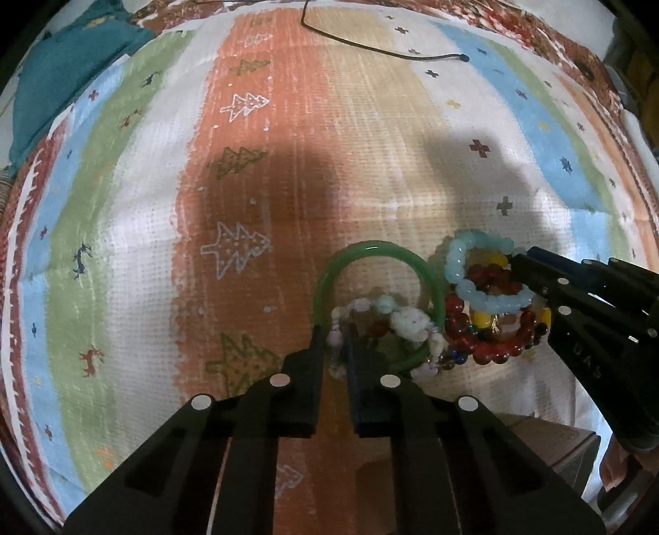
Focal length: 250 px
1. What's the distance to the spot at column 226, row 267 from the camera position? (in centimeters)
13.4
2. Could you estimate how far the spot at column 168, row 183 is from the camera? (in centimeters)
14.3
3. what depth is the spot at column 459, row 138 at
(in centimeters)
16.7
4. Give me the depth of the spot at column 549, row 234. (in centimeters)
15.0
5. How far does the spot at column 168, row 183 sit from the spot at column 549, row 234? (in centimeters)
29.4
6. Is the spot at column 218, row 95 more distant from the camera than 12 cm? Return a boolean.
true
